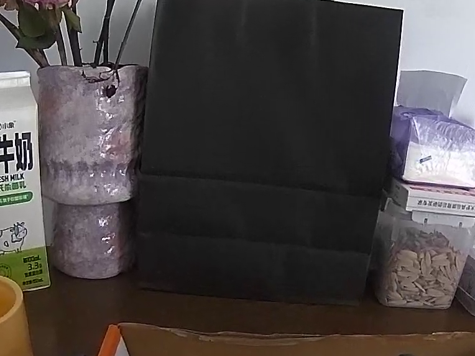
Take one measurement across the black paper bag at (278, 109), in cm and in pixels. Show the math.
Physical size ≈ 24.5 cm
Edges: (147, 96), (390, 121)
Size in pixels = √((390 − 147)² + (121 − 96)²) = 244 px
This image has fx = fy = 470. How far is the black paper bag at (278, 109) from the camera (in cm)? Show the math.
Depth = focal length × physical size / size in pixels = 470 × 24.5 / 244 = 47.2 cm
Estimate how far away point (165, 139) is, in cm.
46.1
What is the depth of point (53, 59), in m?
0.453
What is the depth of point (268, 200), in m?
0.478
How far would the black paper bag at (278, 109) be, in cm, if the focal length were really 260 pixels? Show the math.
Depth = focal length × physical size / size in pixels = 260 × 24.5 / 244 = 26.1 cm
